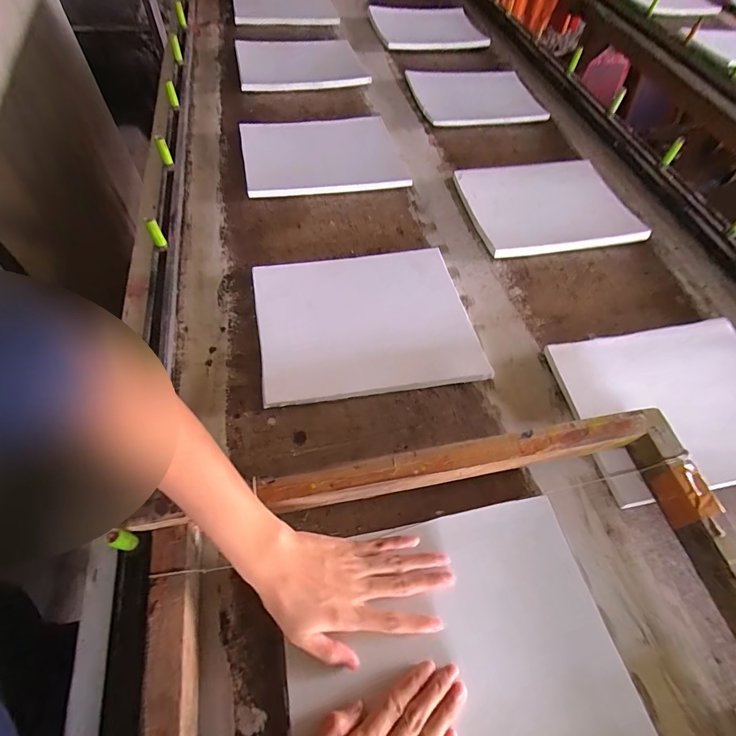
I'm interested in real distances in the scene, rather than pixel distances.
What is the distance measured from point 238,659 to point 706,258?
2.766ft

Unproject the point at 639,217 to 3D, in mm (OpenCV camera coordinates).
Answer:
(484, -269, 720)

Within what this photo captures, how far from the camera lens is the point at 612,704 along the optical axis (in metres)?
0.310

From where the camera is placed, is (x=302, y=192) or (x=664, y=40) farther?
(x=664, y=40)

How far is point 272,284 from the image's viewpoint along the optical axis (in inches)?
21.62

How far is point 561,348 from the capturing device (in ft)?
1.683

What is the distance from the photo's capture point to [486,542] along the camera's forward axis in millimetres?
380

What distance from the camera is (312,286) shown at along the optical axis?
55.8 centimetres

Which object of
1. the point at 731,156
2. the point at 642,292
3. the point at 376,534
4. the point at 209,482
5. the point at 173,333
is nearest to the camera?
the point at 209,482

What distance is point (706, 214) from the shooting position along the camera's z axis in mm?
683

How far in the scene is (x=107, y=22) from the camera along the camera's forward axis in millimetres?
1705

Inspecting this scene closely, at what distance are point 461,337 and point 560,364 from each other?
0.126 metres

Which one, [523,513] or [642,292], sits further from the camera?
[642,292]

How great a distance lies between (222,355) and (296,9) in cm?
127.6

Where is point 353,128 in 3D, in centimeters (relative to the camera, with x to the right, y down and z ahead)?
(-2.8, -46.7, 78.8)

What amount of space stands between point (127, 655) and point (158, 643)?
46 mm

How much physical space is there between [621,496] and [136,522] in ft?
1.528

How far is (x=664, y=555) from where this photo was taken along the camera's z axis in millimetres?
400

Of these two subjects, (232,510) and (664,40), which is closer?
(232,510)

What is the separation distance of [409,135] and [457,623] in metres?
0.818

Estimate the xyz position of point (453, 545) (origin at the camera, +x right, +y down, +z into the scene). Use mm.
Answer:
(81, 167, 379)

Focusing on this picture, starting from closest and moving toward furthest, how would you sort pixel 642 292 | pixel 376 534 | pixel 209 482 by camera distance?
pixel 209 482 → pixel 376 534 → pixel 642 292

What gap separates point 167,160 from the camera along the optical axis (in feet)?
2.062
